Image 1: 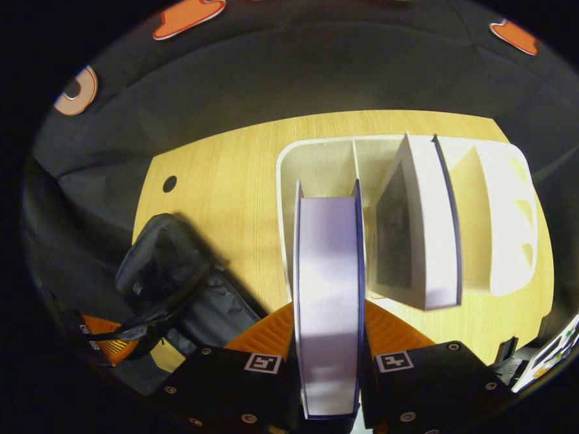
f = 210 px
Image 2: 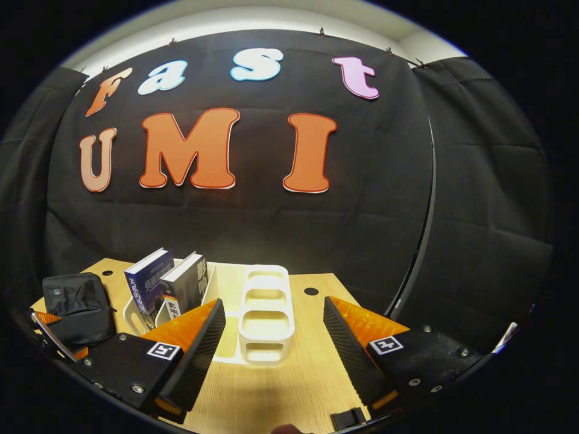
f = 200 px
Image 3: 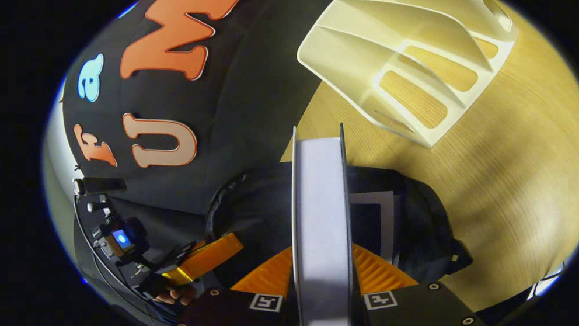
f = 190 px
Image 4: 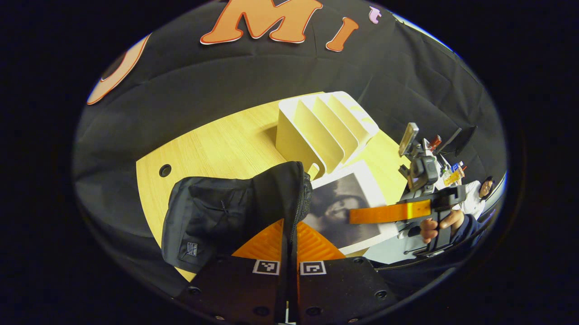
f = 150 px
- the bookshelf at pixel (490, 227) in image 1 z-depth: 0.153m.
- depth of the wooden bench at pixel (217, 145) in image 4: 0.503m.
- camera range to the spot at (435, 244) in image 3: 0.152m.
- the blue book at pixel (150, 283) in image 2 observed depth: 0.285m.
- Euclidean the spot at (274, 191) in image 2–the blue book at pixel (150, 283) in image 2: 0.460m.
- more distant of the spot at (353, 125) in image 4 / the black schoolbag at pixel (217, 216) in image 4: The spot at (353, 125) in image 4.
